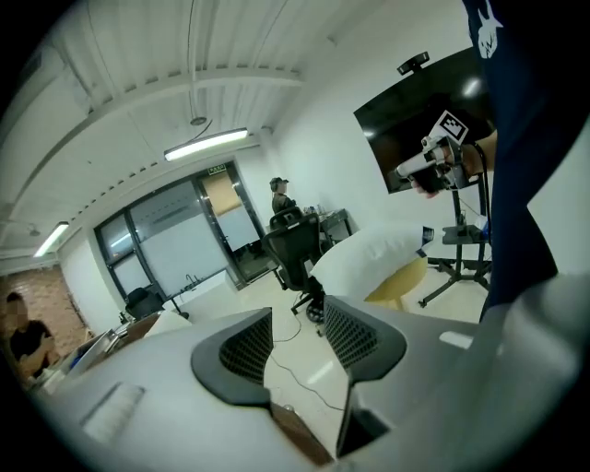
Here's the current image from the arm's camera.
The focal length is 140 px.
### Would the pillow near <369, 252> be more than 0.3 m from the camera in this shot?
yes

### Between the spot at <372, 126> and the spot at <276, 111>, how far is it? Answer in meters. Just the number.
2.07

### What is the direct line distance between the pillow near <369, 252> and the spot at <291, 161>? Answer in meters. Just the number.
2.42

